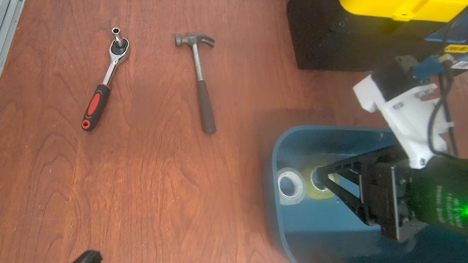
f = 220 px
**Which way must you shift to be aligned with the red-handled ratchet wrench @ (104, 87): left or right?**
left

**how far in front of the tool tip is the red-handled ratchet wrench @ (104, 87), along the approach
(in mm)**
approx. 253 mm

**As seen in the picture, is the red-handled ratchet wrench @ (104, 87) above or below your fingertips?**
above

